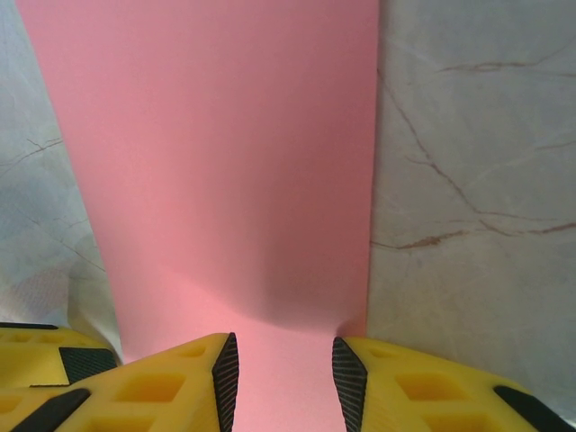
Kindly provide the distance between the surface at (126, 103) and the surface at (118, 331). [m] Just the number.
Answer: 0.101
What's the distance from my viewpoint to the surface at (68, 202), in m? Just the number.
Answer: 0.126
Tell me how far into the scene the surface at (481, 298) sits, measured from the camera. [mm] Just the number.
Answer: 68
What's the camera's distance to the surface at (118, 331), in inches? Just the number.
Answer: 5.8
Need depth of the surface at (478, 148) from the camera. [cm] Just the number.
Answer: 5.8
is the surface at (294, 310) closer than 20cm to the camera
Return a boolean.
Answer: True
